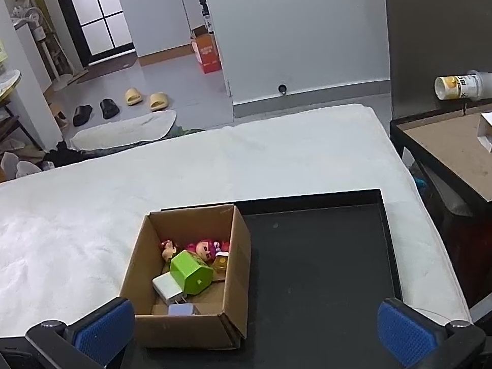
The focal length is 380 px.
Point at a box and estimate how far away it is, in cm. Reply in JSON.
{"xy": [217, 324], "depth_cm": 42.9}
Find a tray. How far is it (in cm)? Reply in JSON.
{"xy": [310, 343], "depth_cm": 47.3}
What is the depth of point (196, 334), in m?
0.448
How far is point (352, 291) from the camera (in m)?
0.517
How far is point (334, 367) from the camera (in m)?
0.441
